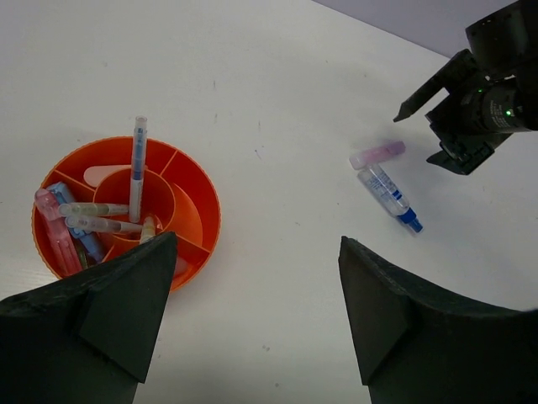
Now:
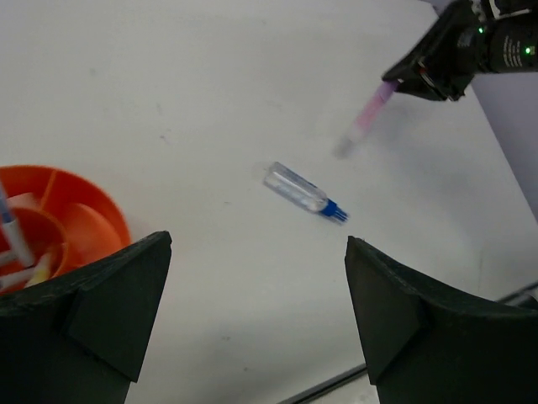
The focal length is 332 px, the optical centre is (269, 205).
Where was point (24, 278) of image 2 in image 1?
[136, 230]
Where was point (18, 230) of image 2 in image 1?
[140, 189]
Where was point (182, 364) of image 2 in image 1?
[222, 359]
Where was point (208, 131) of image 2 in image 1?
[295, 156]
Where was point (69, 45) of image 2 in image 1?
[201, 59]
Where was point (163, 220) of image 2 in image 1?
[239, 222]
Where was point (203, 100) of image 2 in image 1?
[297, 128]
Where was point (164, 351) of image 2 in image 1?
[209, 340]
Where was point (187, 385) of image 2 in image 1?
[221, 379]
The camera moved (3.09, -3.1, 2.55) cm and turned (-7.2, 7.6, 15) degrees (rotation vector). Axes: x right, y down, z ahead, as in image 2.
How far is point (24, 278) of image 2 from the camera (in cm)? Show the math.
In image 1: (136, 230)
Lens distortion: small
Without the rotation = (136, 230) rotated by (7.2, -7.6, -15) degrees = (90, 230)
Disparity in x = 90 - 24 = 66 px
Pixels from centre = 90 - 269 = -179 px
Depth = (focal length × move right - pixels from centre × move ahead) / disparity = (332 × 3.09 - (-179) × 2.55) / 66 = (1025.88 - (-456.45)) / 66 = 1482.33 / 66 = 22.5 cm
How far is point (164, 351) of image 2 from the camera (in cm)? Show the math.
In image 1: (209, 340)
Lens distortion: small
Without the rotation = (209, 340) rotated by (7.2, -7.6, -15) degrees = (198, 313)
Disparity in y = 313 - 351 = -38 px
Pixels from centre = 313 - 205 = 108 px
Depth = (focal length × move down - pixels from centre × move ahead) / disparity = (332 × (-3.1) - 108 × 2.55) / (-38) = (-1029.2 - 275.4) / (-38) = -1304.6 / (-38) = 34.3 cm
